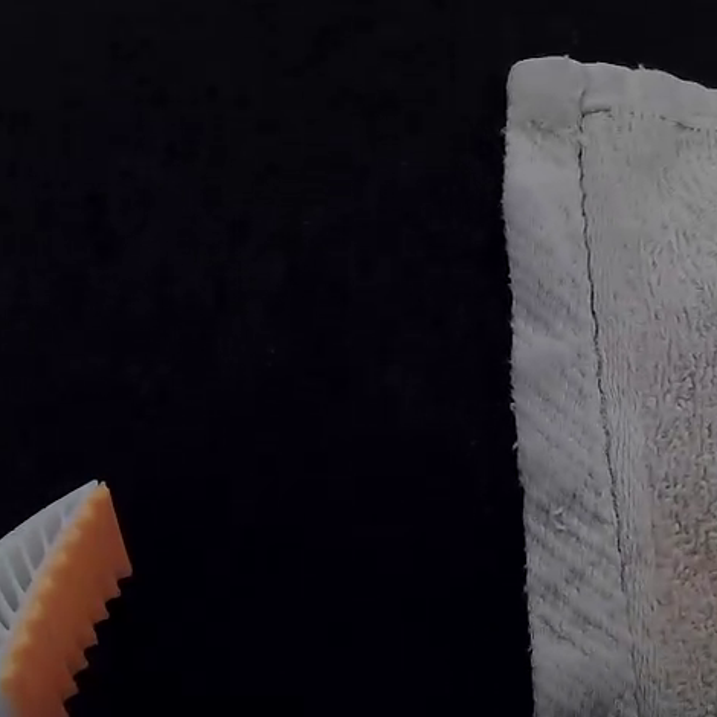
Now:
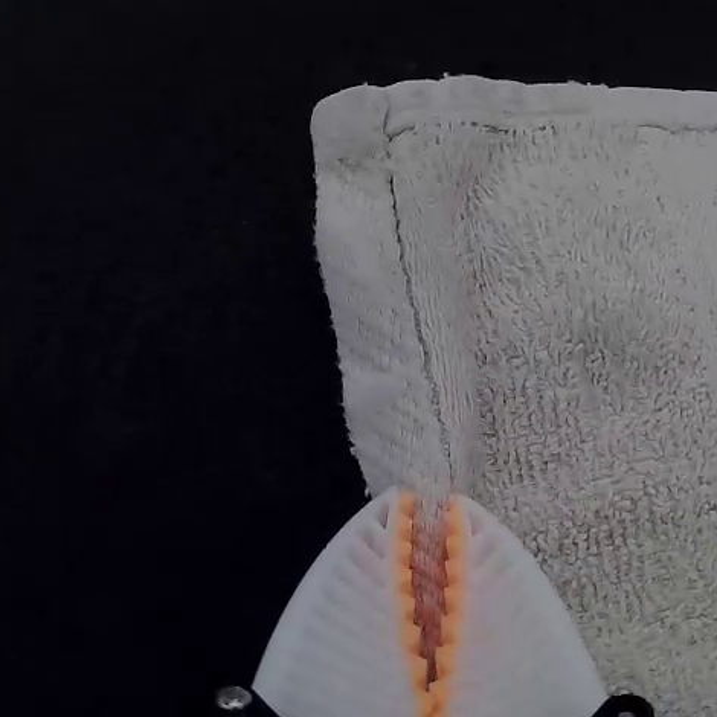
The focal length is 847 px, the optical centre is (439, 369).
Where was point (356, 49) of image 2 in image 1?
[526, 10]
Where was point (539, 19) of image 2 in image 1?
[697, 11]
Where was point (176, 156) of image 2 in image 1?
[343, 83]
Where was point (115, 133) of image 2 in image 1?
[278, 52]
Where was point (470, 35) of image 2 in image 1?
[634, 15]
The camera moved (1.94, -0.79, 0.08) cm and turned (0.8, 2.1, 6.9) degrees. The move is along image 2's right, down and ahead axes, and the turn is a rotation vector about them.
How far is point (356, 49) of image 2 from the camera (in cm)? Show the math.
Match in image 1: (526, 10)
Lens distortion: too large to triangulate
Depth by eye: about 15.3 cm
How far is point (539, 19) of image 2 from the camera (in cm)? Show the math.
Match in image 1: (697, 11)
Lens distortion: too large to triangulate
Depth by eye: about 16.1 cm
